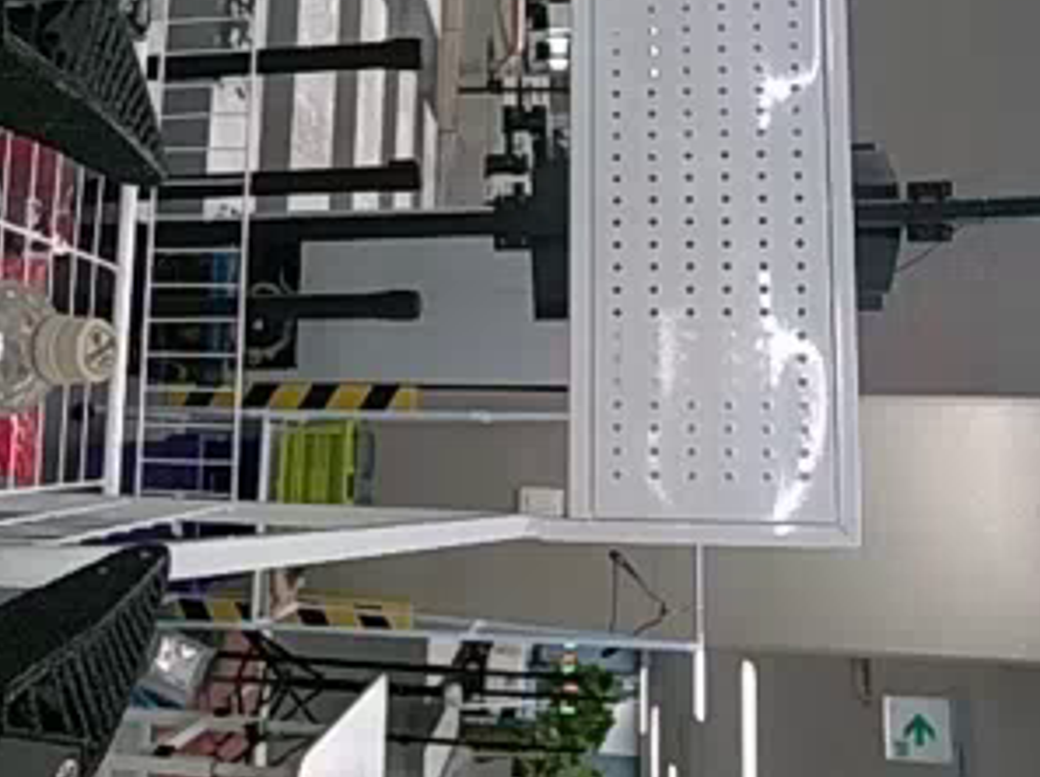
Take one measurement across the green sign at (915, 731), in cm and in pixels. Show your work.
Physical size ≈ 22.5 cm
Edges: (884, 731), (950, 731)
Apparent size = 950 - 884 = 66 px
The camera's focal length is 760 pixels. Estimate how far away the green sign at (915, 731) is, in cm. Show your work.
Distance from the camera = focal length · physical size / apparent size = 760 · 22.5 / 66 = 259.1 cm
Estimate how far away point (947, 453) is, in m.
2.014
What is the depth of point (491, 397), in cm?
223.5
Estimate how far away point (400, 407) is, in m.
2.207
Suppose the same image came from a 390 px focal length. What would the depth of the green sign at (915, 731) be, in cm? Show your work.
Distance from the camera = focal length · physical size / apparent size = 390 · 22.5 / 66 = 133.0 cm
